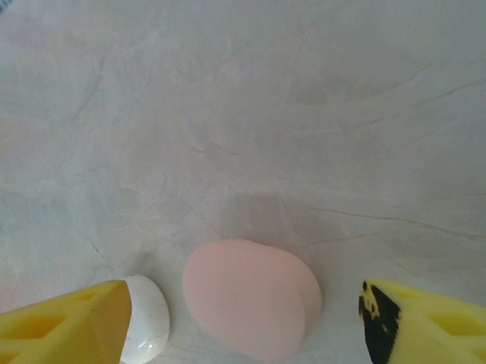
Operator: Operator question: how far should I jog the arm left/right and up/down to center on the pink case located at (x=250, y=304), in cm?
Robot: right by 0.3 cm, then down by 2.0 cm
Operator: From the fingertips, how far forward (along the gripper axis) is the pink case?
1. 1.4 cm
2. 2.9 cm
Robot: 1
